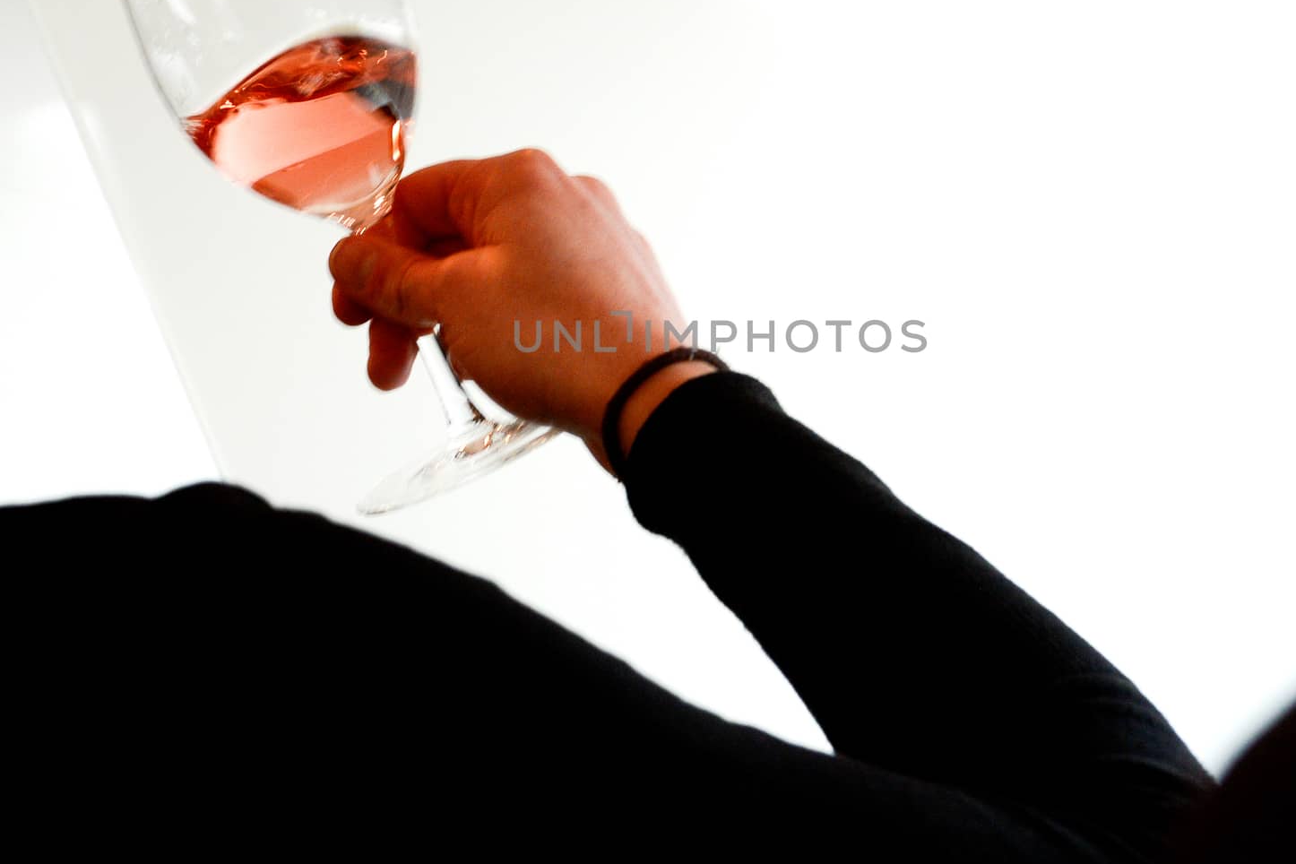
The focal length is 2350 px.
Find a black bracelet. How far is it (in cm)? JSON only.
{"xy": [635, 385], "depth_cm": 76.2}
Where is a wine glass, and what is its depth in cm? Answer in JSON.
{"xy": [294, 75], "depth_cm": 77.3}
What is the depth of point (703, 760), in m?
0.588
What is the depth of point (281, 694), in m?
0.592
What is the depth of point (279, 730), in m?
0.589
